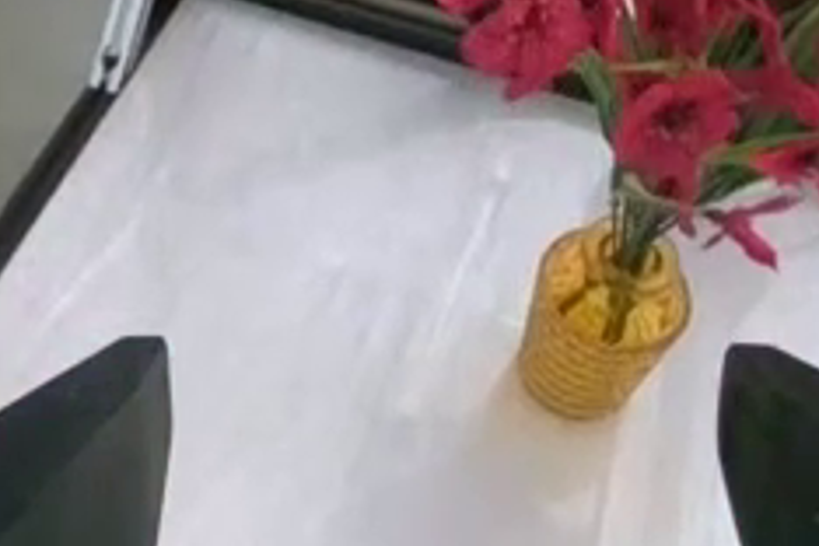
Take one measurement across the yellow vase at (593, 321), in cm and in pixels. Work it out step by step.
Physical span ≈ 6.5 cm
Opposite edges: (533, 306), (673, 341)
Span in the image = sqrt((673 - 533)^2 + (341 - 306)^2) = 144 px
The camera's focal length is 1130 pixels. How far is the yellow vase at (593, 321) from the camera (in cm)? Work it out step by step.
Depth = focal length * physical span / span in the image = 1130 * 6.5 / 144 = 51.0 cm
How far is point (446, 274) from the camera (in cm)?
62.0
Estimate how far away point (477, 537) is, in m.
0.520
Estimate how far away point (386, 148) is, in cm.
67.7
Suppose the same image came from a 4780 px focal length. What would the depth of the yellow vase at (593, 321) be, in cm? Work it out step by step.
Depth = focal length * physical span / span in the image = 4780 * 6.5 / 144 = 215.8 cm
